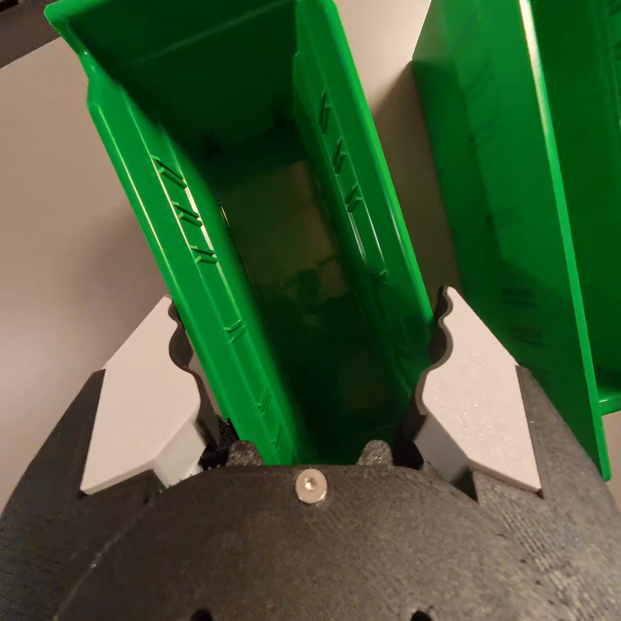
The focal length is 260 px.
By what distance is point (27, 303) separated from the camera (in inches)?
8.48

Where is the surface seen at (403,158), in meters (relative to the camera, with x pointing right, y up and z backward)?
(0.072, 0.118, -0.202)

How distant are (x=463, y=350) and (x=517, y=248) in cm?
9.3

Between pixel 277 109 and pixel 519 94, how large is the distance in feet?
0.447

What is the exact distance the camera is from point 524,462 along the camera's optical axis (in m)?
0.058

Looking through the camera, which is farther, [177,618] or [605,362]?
[605,362]

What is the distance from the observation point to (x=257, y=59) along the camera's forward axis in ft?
0.440

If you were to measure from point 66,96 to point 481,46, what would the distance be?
276mm

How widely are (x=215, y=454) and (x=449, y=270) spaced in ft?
0.682

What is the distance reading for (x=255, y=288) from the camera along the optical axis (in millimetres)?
212

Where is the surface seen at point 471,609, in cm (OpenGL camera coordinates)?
(2.3, -4.3, -3.7)

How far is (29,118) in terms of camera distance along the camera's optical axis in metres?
0.197

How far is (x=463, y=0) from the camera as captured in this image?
0.419ft

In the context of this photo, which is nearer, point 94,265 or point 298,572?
point 298,572

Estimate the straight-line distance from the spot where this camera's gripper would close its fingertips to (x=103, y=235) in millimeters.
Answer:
181

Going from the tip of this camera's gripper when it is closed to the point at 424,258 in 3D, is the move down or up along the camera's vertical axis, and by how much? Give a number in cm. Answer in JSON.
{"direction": "up", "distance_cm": 2.6}

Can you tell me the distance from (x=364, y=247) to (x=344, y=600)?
0.139 metres

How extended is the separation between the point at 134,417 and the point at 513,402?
0.100m

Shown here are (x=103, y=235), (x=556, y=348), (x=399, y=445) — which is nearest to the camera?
(x=556, y=348)

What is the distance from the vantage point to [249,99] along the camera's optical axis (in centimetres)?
15.9

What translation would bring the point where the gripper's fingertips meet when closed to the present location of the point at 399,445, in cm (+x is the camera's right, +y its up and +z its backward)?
(6.2, -11.1, -3.0)

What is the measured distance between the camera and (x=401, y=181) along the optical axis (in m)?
0.204

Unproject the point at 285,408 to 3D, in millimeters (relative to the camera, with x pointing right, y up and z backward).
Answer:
(-18, -69, -183)

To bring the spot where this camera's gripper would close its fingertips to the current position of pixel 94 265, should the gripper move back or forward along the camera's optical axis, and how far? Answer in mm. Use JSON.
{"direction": "forward", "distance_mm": 60}

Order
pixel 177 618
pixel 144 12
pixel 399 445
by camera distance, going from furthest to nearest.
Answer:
1. pixel 399 445
2. pixel 144 12
3. pixel 177 618

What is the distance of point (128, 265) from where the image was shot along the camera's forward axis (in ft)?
0.696

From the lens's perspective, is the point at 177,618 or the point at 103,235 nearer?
the point at 177,618
